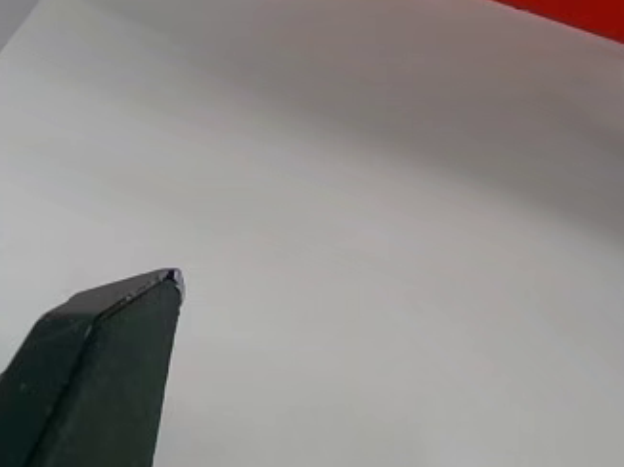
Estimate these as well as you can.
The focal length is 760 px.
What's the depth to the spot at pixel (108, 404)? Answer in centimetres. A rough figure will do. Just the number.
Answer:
8
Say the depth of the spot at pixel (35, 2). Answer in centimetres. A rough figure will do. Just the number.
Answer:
33
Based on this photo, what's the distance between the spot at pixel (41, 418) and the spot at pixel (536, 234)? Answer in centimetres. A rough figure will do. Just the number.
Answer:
22
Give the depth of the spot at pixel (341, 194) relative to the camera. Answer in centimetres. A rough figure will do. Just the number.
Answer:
27
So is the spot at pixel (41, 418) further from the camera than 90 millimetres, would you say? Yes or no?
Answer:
no
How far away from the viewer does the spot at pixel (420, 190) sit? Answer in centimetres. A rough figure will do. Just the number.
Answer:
27
